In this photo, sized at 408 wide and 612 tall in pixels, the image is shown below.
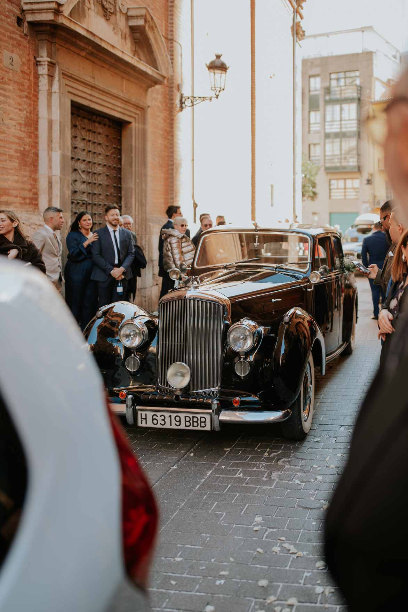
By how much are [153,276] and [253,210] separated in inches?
417

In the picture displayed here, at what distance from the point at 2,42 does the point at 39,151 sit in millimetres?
1704

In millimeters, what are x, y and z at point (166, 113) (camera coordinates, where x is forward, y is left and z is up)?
(16234, 898, 4647)

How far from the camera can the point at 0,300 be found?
143 cm

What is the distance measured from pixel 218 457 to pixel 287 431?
666mm

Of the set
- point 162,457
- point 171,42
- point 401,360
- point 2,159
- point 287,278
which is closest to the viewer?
point 401,360

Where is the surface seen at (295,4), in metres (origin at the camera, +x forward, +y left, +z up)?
(31.97, -4.35, 14.33)

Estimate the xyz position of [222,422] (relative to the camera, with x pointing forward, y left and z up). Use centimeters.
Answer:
(539, -14, -93)

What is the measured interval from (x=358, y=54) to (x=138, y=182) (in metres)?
60.1

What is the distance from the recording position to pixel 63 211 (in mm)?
11023

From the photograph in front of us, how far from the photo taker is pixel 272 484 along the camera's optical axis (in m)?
4.83

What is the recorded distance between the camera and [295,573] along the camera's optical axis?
352cm

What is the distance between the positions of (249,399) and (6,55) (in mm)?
7044

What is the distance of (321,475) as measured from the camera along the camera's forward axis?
16.4 ft

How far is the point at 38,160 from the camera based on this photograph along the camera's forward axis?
10789mm

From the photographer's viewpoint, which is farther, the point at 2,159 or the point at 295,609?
the point at 2,159

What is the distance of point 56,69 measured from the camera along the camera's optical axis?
36.0ft

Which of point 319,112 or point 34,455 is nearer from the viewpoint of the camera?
point 34,455

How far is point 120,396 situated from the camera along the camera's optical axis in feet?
18.9

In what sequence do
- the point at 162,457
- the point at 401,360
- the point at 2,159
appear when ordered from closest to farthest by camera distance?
the point at 401,360
the point at 162,457
the point at 2,159

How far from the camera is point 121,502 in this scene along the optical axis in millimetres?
1548

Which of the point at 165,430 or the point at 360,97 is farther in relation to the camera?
the point at 360,97

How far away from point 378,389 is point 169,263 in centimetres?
981
